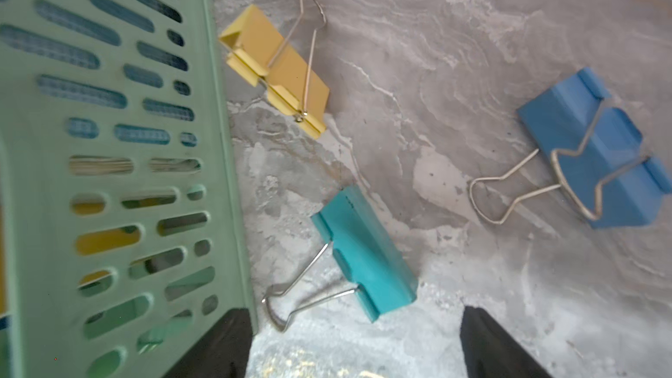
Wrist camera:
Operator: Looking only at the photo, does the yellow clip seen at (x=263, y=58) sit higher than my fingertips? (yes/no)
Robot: yes
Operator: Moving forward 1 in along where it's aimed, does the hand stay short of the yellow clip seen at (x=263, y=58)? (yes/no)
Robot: yes
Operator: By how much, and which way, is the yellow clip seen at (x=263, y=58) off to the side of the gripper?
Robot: left by 0.036 m
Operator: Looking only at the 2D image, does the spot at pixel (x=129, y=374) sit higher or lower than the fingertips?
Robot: lower
